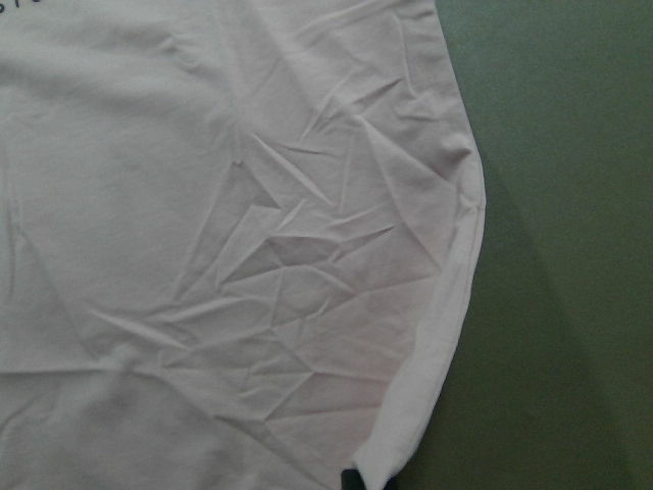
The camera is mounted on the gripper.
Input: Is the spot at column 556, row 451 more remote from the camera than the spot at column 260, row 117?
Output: nope
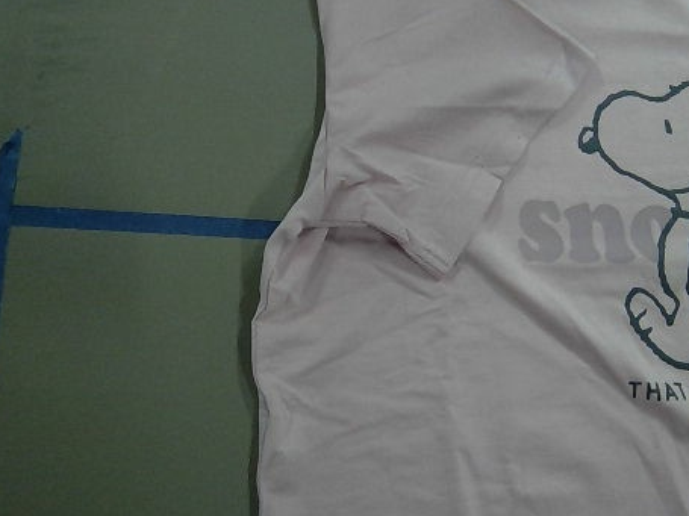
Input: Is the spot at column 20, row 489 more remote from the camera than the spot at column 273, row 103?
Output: nope
